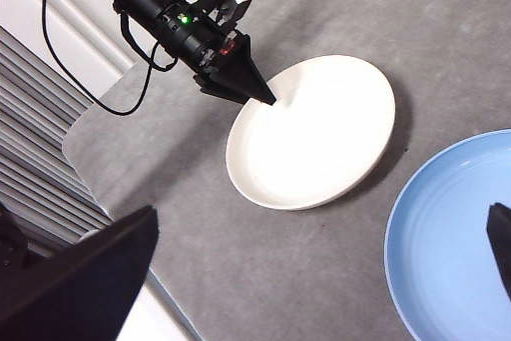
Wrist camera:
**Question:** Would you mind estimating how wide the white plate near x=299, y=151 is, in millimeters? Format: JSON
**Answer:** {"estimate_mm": 191}

